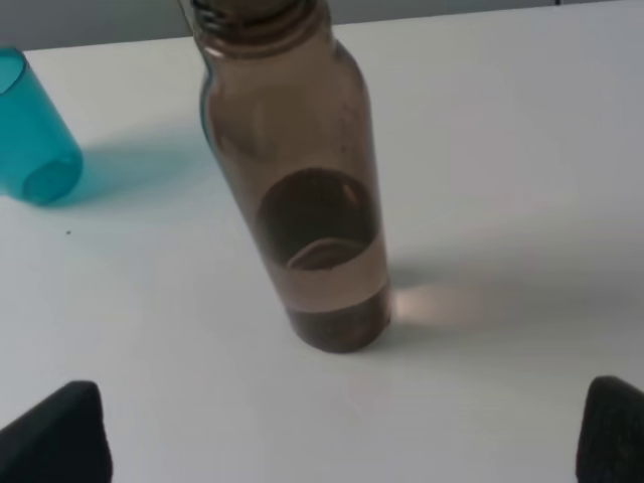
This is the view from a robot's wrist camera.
camera-nearest of pixel (413, 396) and pixel (72, 300)	pixel (413, 396)
pixel (514, 250) depth value (inches)	14.7
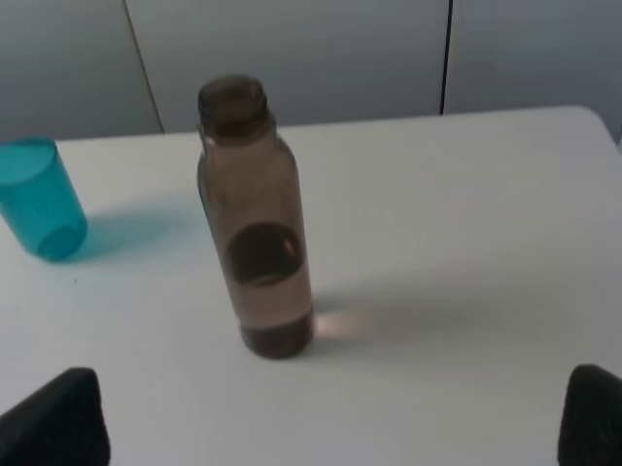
camera-nearest of pixel (224, 336) and pixel (522, 181)	pixel (224, 336)
pixel (503, 346) depth value (inches)	18.2
